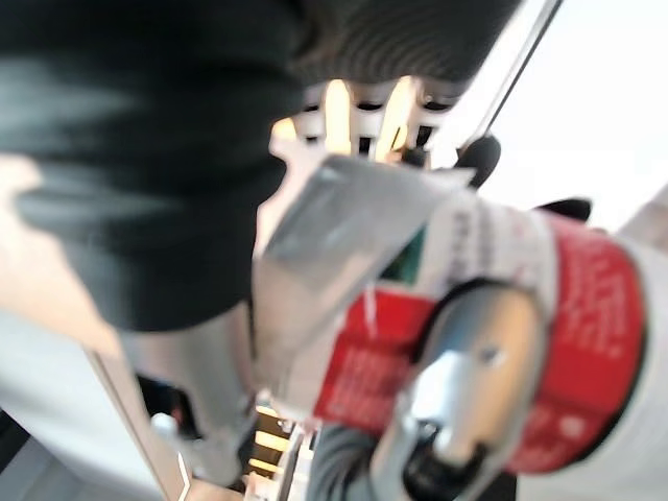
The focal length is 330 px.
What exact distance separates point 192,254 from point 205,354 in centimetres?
2.4

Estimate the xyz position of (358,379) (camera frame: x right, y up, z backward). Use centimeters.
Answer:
(0.9, -2.6, -7.7)

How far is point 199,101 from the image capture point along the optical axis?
4.4 cm

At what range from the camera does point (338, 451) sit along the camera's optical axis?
94mm

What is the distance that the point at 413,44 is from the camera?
0.234 ft

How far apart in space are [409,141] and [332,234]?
0.326 feet

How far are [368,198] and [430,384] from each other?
0.147ft

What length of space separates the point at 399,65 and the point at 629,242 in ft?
0.243

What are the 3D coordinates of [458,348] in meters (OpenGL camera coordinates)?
(0.026, -0.015, -0.062)

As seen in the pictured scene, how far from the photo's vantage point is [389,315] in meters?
0.073

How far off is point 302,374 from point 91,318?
0.197 feet

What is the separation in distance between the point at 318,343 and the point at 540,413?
1.99 inches

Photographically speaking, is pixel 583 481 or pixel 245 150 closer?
pixel 245 150

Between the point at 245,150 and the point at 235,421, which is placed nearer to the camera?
the point at 245,150

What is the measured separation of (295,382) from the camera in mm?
80

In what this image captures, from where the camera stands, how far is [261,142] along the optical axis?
5.5 centimetres

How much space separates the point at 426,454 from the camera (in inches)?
2.49

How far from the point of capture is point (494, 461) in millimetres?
61

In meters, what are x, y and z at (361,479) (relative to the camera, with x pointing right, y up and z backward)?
(0.011, -0.053, -0.082)

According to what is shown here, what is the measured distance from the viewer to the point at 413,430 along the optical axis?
0.065 meters
